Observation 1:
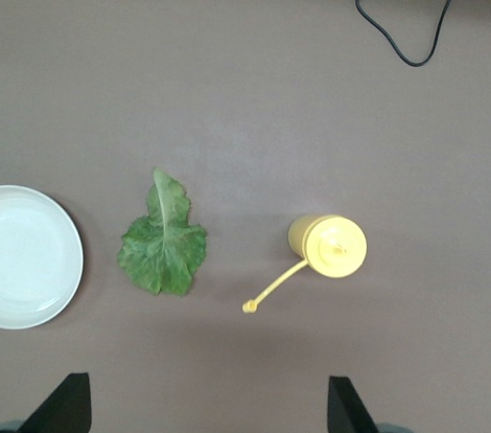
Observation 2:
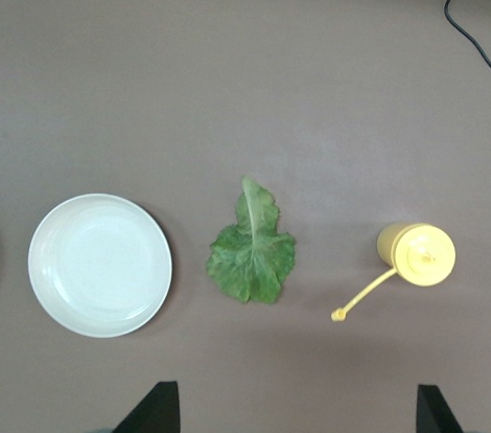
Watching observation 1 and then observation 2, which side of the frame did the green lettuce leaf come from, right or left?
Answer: left
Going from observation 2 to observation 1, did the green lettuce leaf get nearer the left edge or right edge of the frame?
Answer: left edge
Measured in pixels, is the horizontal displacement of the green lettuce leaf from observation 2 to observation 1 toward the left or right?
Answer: left
